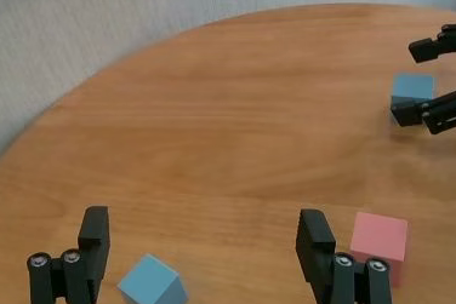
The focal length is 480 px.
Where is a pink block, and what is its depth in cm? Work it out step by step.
Location: (380, 235)
Endpoints: (351, 244), (404, 253)
Size in pixels = √((404 − 351)² + (253 − 244)²) = 54 px
True size ≈ 3.0 cm
Distance = focal length × true size / size in pixels = 480 × 3.0 / 54 = 26.7 cm
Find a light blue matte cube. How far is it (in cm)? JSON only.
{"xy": [153, 291], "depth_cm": 29.6}
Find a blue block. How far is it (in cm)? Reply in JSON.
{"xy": [410, 87], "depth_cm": 38.3}
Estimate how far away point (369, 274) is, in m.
0.14
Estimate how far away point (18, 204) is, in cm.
43.1
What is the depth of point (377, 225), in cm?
29.5
